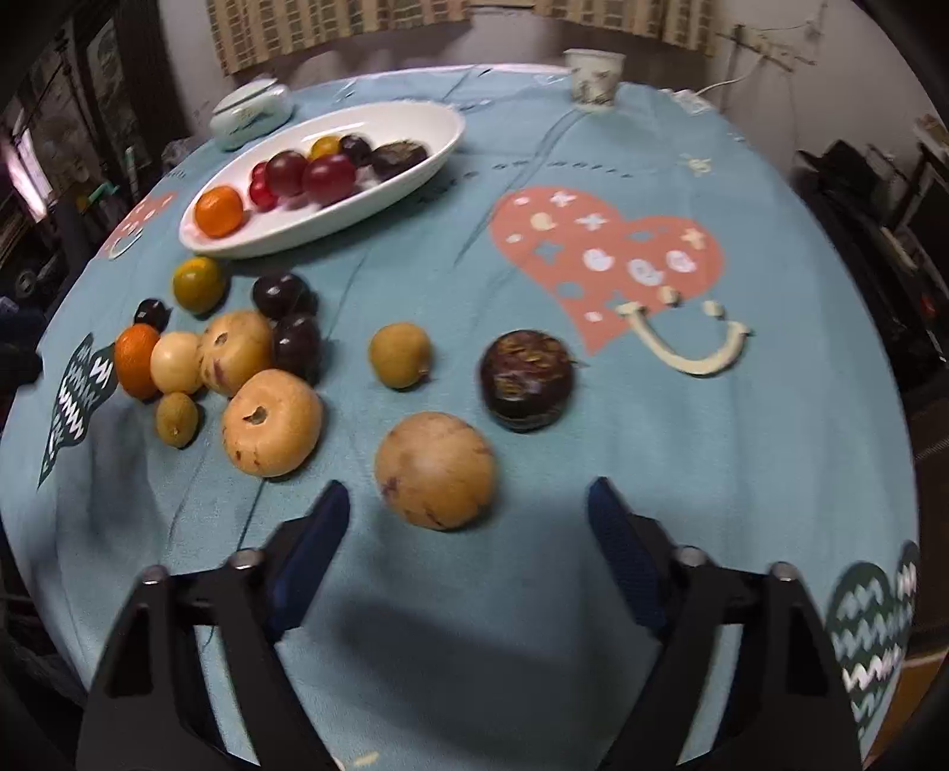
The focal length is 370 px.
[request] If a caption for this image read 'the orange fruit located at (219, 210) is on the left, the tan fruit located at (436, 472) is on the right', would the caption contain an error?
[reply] no
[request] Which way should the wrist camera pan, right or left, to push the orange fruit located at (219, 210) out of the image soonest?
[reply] right
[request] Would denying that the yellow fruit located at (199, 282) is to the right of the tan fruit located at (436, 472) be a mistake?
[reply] no
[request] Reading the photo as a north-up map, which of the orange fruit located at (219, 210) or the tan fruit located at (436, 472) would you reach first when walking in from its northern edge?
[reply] the orange fruit
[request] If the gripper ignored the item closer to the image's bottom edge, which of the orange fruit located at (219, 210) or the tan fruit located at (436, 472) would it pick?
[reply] the orange fruit
